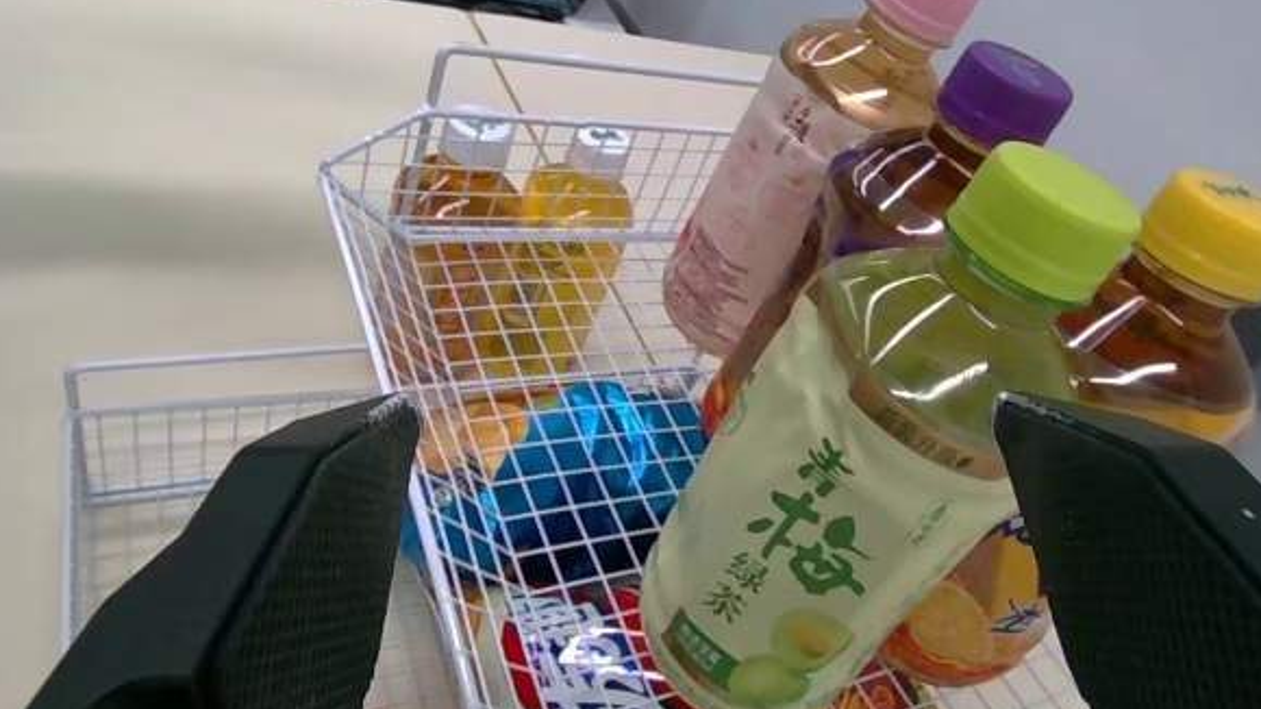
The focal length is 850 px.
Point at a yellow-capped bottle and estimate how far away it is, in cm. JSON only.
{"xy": [553, 288], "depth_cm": 40.8}
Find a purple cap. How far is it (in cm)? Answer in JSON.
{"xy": [1003, 96], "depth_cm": 22.0}
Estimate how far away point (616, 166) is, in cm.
41.0
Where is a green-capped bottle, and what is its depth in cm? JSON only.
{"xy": [849, 479], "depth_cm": 17.8}
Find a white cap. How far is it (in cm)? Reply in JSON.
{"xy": [596, 151], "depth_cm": 40.6}
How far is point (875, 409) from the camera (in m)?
0.170
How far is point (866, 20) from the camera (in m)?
0.284
